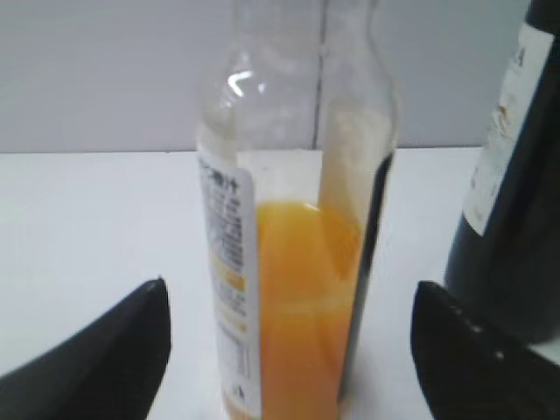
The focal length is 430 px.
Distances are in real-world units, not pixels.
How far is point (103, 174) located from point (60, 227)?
0.238 ft

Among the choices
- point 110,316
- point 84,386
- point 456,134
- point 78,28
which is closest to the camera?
point 84,386

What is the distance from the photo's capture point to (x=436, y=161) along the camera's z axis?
14.85 inches

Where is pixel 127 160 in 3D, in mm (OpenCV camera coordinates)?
(-131, -31, 364)

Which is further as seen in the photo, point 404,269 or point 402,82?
point 402,82

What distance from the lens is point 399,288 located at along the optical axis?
0.795ft

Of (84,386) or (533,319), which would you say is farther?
(533,319)

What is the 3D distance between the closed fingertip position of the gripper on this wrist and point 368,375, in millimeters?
92

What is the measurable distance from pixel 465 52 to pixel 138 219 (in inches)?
11.18

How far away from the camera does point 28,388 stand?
0.070m

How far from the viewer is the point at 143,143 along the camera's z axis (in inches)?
14.73

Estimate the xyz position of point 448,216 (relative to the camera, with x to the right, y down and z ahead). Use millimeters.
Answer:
(117, 13, 306)

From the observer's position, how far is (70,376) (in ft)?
0.242

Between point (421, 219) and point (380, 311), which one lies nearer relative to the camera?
point (380, 311)

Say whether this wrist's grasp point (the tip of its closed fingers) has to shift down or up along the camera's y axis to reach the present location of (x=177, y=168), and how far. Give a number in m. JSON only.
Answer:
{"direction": "up", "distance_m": 0.057}

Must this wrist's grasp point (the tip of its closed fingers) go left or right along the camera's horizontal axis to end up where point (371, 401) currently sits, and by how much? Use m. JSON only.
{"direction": "right", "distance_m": 0.035}

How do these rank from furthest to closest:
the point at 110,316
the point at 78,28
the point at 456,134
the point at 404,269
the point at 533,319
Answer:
the point at 456,134 > the point at 78,28 > the point at 404,269 > the point at 533,319 > the point at 110,316

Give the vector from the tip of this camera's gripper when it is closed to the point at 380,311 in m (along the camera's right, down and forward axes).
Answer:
(0.049, 0.028, 0.107)

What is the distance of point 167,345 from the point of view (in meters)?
0.117

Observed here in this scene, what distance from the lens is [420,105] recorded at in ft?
1.223

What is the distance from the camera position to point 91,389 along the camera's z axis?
0.078m

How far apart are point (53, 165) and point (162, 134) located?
8.9 centimetres

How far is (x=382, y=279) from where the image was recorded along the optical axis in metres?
0.248

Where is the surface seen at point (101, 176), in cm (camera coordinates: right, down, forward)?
(-14.3, -1.7, 34.1)

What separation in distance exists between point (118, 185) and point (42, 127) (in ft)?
0.302

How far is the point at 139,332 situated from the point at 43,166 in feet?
0.987
